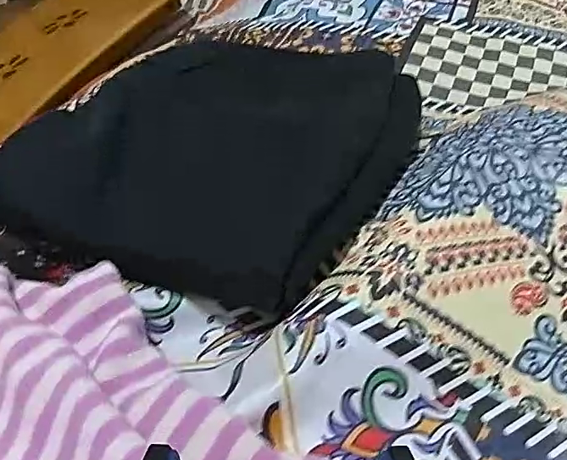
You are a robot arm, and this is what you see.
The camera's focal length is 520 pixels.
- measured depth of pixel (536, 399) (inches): 7
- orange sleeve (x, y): No orange sleeve in this image.
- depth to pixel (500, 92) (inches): 15
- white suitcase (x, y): Not visible.
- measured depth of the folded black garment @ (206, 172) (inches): 10
